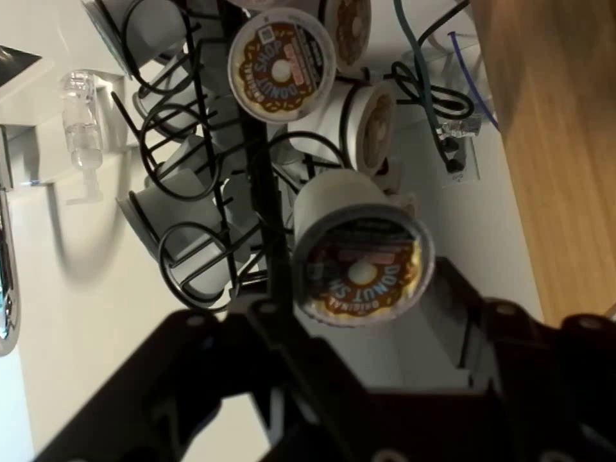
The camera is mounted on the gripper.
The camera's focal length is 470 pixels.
**In the actual world, the point at (59, 51) is how far from the point at (348, 210) in cm? A rough figure will do. Digits only.**
61

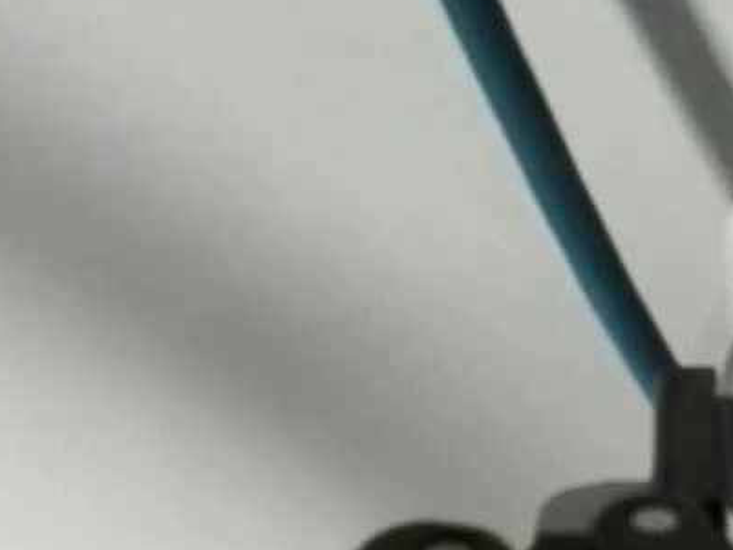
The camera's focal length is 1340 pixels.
**In the actual world, the point at (697, 64) is how far from the point at (196, 419) in cm? A rough figure will do. Digits only.**
13

